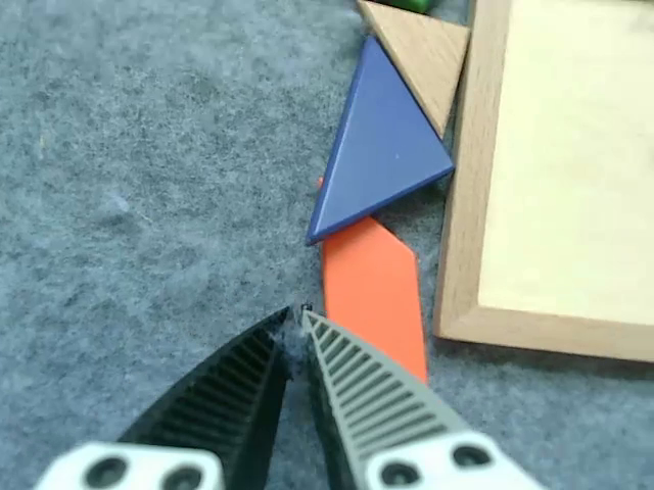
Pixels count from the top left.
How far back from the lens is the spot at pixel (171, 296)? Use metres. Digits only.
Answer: 0.13
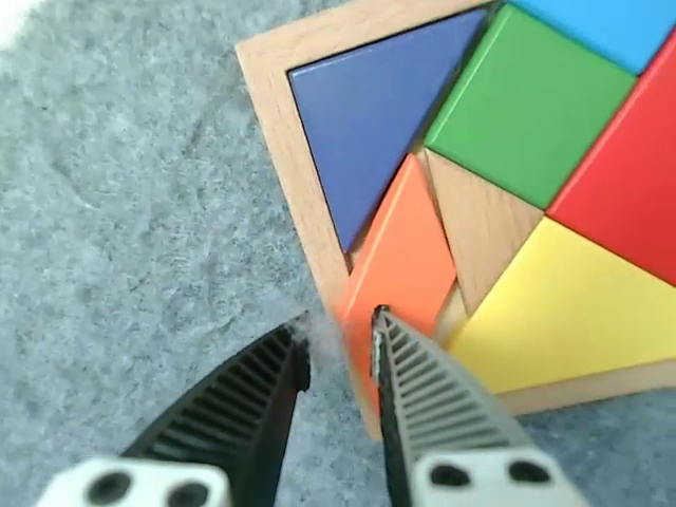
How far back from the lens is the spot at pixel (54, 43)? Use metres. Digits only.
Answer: 0.12
